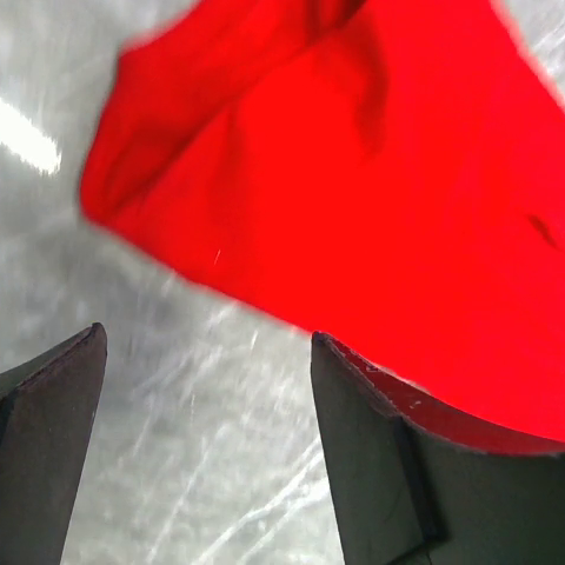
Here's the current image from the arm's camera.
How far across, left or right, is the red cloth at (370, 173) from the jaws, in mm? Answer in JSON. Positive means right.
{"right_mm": 91}
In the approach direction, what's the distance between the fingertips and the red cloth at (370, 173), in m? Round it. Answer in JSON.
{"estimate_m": 0.15}
